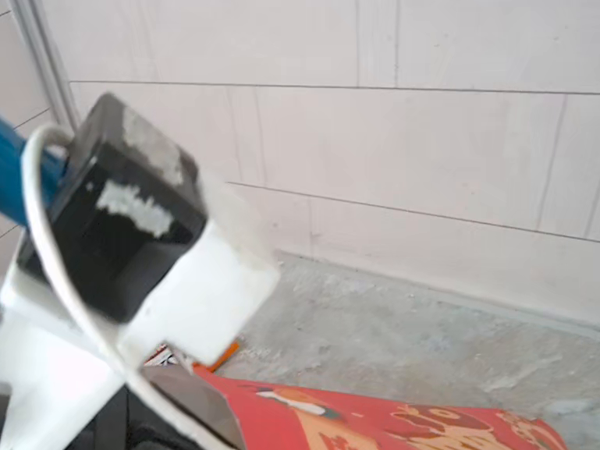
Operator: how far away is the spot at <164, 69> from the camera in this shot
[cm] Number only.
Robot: 68.2
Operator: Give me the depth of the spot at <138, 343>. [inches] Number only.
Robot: 4.2
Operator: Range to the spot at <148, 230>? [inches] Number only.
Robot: 3.9
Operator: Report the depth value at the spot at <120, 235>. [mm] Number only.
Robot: 99
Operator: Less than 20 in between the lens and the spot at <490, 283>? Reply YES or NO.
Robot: NO.
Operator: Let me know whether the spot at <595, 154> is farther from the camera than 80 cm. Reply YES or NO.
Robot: NO.
